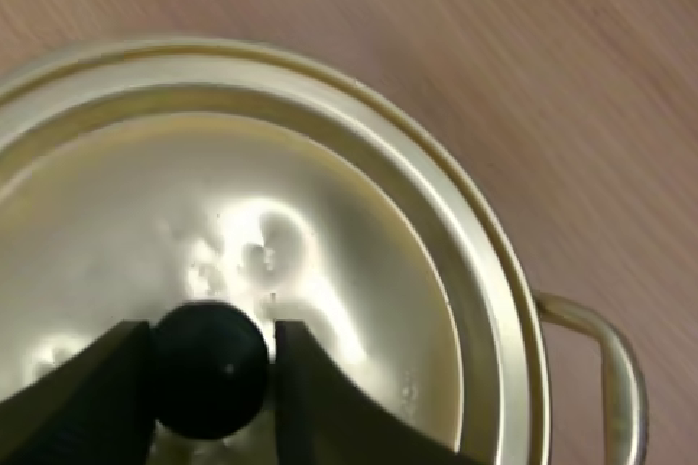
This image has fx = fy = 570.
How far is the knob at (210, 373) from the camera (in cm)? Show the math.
Physical size ≈ 2.9 cm
Opposite edges: (209, 300), (212, 439)
Apparent size = √((212 − 209)² + (439 − 300)²) = 139 px
Depth = focal length × physical size / apparent size = 570 × 2.9 / 139 = 11.9 cm
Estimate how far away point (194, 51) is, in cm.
14.2
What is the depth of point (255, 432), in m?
0.12
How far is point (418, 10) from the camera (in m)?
0.25
